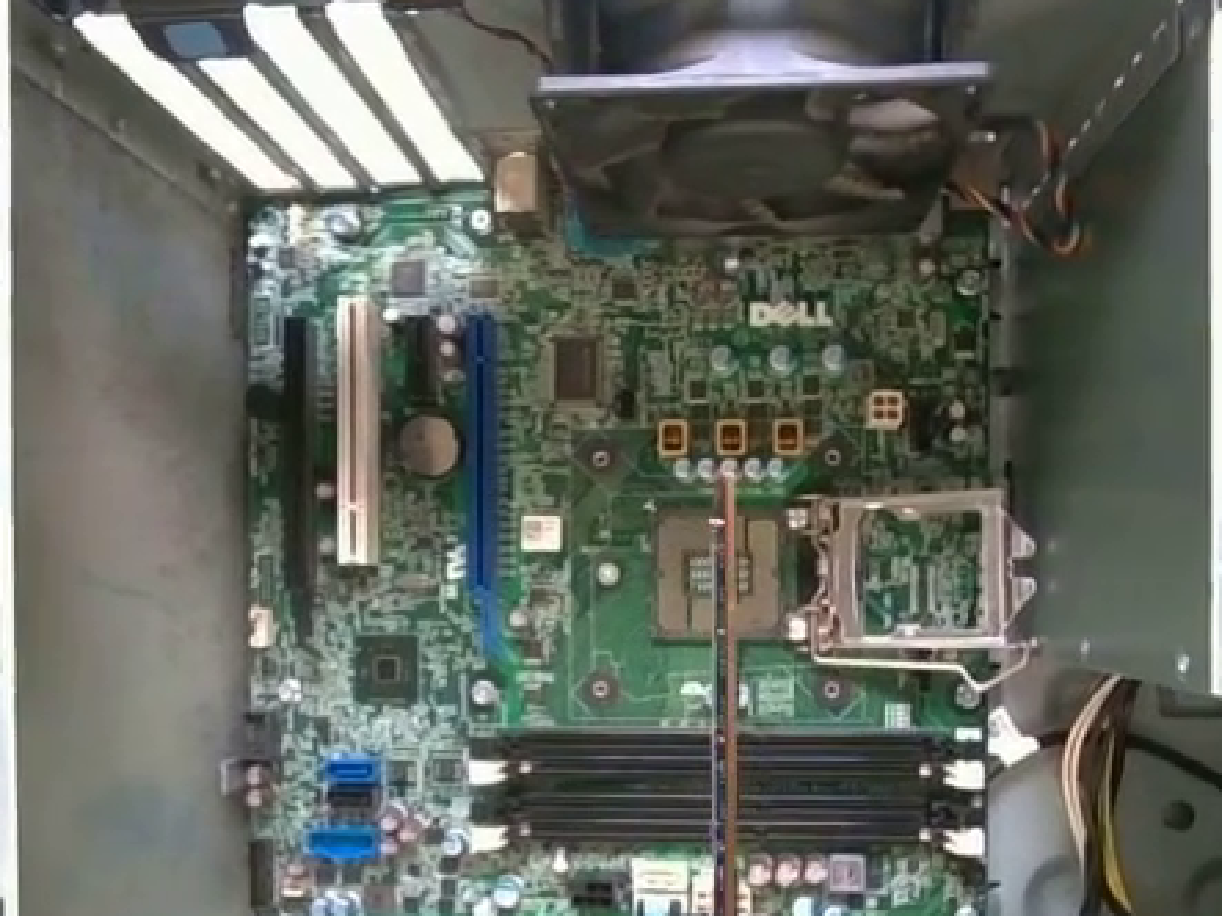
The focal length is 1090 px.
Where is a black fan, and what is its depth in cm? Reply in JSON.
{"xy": [751, 92], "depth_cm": 21.4}
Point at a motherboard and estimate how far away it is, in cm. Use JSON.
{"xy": [500, 412], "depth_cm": 35.9}
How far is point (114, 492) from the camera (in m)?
0.294
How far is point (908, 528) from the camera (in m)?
0.348
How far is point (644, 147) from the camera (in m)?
0.247
